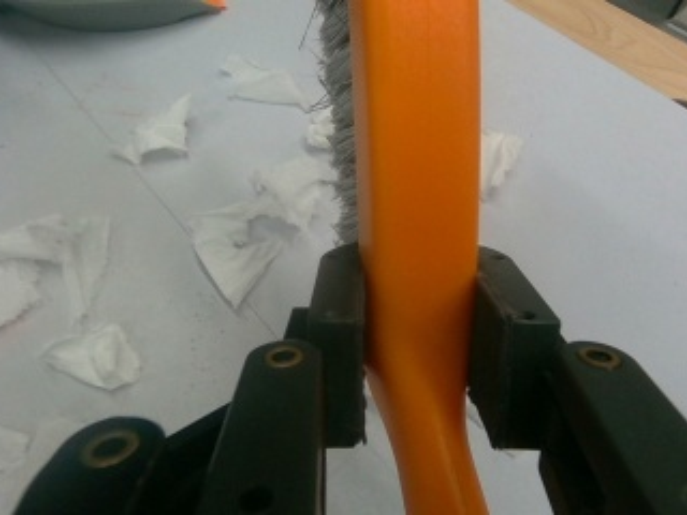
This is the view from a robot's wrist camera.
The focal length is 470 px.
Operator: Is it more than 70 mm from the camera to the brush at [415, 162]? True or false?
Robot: true
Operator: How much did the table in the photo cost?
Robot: Can't tell from the photo
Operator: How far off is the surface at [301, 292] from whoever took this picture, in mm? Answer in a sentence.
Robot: The camera is 235 mm from the surface at [301, 292].
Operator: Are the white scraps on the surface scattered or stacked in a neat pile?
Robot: Scattered
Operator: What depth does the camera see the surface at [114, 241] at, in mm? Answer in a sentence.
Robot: That's 254 mm.
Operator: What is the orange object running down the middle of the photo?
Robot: A brush
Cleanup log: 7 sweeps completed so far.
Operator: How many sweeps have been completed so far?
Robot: 7 sweeps
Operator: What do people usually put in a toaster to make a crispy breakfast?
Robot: Slices of bread
